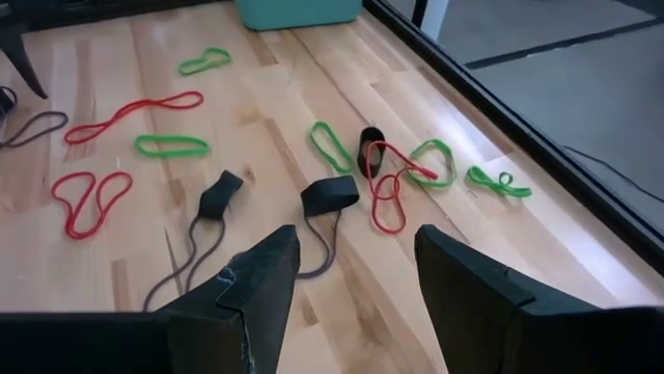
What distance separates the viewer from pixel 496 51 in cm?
199.8

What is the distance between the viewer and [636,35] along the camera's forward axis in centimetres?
216.9

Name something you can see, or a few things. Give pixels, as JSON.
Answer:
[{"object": "bands", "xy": [331, 194]}]

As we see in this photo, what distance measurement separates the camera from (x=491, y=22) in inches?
87.42

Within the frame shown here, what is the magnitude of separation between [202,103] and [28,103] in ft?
0.629

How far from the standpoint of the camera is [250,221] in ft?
0.953

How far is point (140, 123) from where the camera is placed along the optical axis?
360 millimetres

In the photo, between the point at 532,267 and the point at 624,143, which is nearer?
the point at 532,267

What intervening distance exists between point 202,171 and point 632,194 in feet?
5.645

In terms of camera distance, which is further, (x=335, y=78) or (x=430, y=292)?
(x=335, y=78)

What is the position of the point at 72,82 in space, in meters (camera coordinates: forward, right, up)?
(0.397, -0.307, 0.122)

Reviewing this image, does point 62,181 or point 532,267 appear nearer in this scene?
point 532,267

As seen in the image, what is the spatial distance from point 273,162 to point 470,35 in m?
2.198

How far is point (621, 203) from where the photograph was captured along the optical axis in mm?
297

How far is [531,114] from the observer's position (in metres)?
1.654

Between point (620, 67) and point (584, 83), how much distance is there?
0.344 m

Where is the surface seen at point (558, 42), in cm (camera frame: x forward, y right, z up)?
(209.3, 143.7, 89.9)

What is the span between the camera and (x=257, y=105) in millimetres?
384
